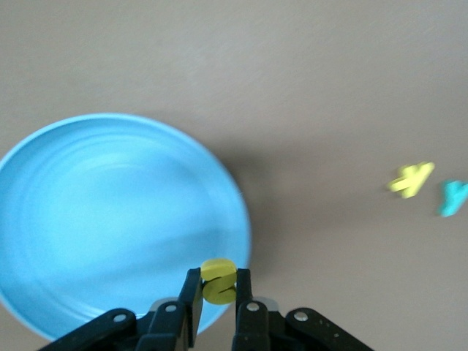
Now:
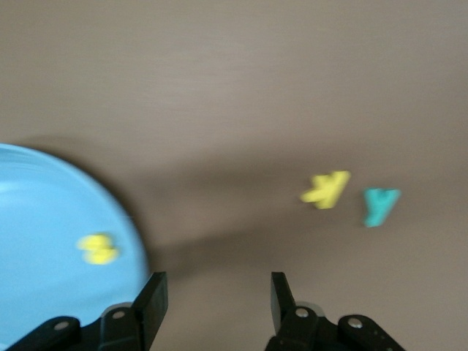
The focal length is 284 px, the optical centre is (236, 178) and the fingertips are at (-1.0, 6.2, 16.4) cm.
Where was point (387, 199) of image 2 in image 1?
[463, 191]
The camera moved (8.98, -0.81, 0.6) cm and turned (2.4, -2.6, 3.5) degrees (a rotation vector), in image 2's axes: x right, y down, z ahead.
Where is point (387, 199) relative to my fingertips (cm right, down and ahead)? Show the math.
Match in image 1: (463, 191)
Lens distortion: small
Without the rotation = (463, 191) rotated by (-2.4, 2.6, -3.5) degrees = (486, 189)
Disparity in x = 486 - 387 = 99 px
Pixels from centre = 486 - 236 = 250 px
Depth = (focal length * move right - pixels from centre * move ahead) / disparity = (284 * 8.98 - 250 * 0.6) / 99 = (2550.32 - 150) / 99 = 2400.32 / 99 = 24.2 cm
Right of the camera = (x - centre x) * depth / focal length = (387 - 236) * 24.2 / 284 = 12.9 cm
Down from the camera = (y - centre y) * depth / focal length = (199 - 178) * 24.2 / 284 = 1.8 cm
From the fingertips = (right, down, depth) - fingertips = (12.9, 1.8, 24.2) - (-1.0, 6.2, 16.4) = (13.9, -4.4, 7.8) cm
If I closed now, would that point be between the fingertips? no
